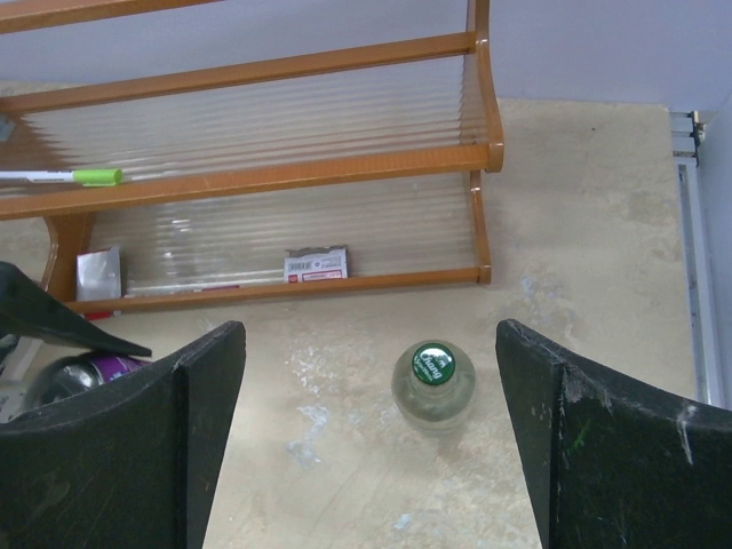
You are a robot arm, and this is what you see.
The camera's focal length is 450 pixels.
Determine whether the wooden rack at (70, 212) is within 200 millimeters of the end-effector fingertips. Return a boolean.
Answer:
false
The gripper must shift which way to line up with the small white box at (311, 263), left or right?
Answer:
Left, judging by the image.
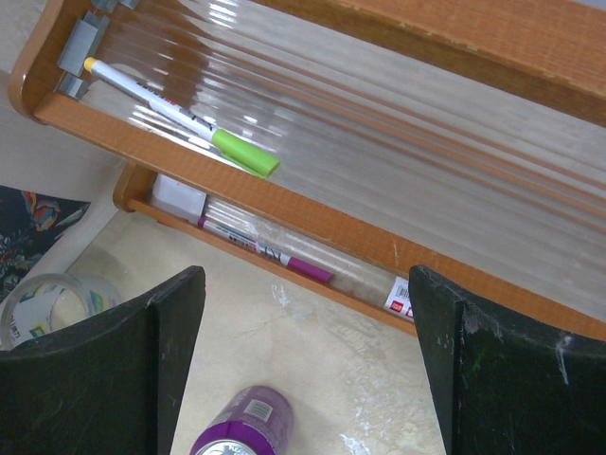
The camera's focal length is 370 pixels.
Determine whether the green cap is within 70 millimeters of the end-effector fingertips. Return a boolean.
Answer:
false
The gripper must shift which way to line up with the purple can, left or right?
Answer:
Left, judging by the image.
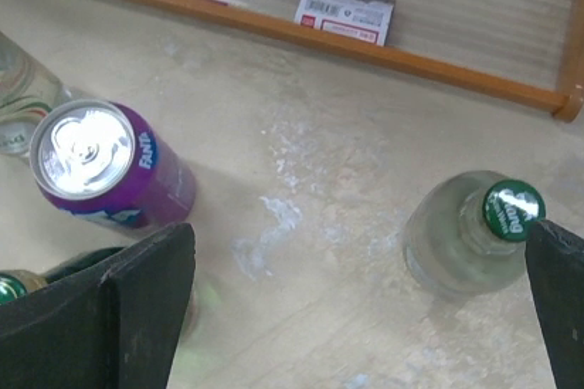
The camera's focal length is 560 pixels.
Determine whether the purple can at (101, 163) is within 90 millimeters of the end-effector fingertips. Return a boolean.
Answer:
false
